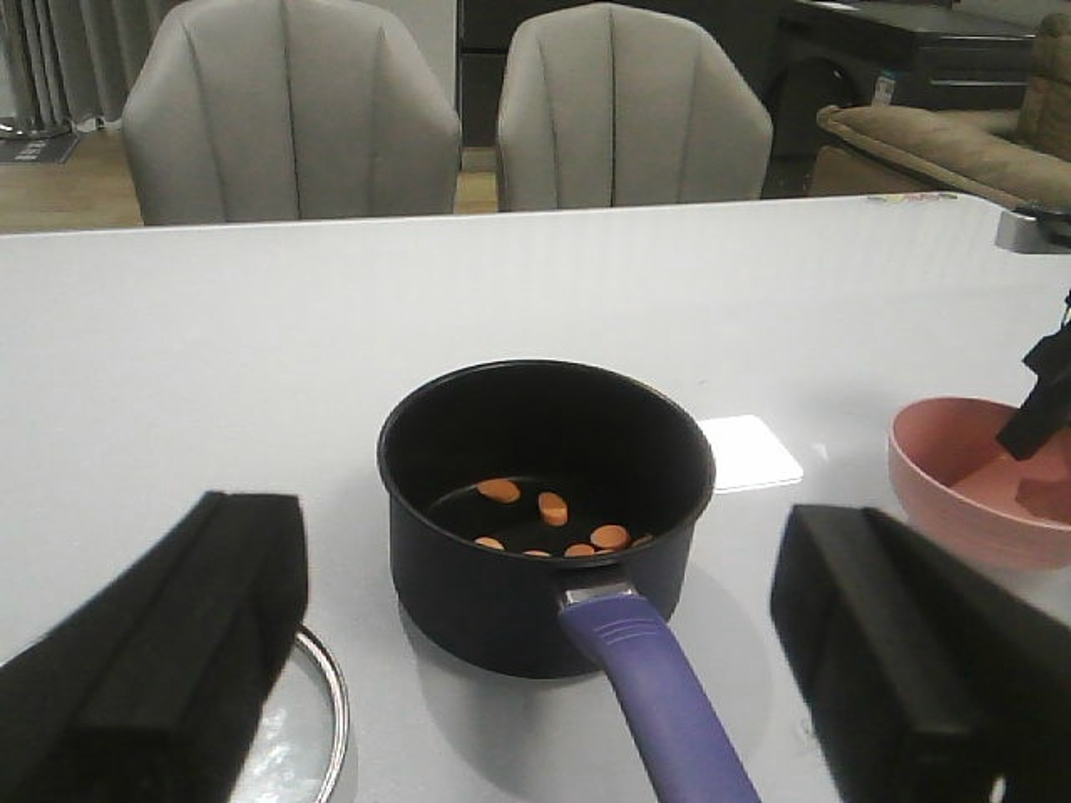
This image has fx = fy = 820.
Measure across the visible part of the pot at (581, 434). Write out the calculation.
Real span: about 13.8 cm
Edges: (406, 610), (683, 574)
Apparent span = sqrt((683 - 406)^2 + (610 - 574)^2) = 279 px
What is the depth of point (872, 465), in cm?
56.6
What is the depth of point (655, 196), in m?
1.44
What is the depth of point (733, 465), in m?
0.56
